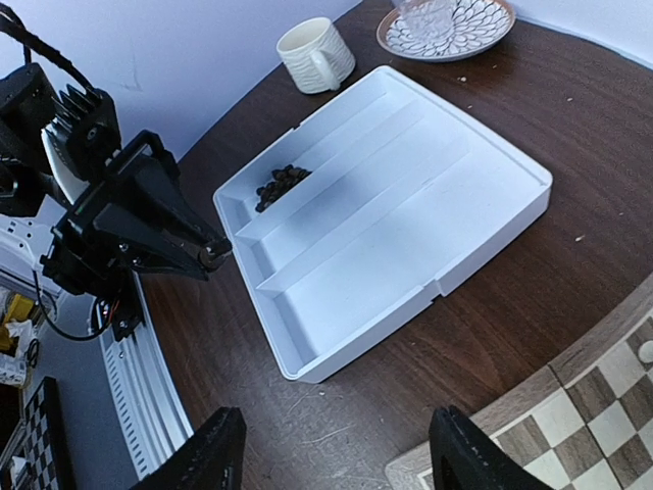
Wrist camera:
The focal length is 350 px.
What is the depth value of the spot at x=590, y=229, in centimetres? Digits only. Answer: 24.7
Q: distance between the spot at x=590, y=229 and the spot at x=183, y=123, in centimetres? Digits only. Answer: 67.9
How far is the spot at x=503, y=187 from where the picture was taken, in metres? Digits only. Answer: 0.298
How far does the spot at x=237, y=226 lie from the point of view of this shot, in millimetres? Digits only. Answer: 409
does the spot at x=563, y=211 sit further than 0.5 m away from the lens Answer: Nope
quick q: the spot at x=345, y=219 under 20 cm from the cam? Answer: Nope
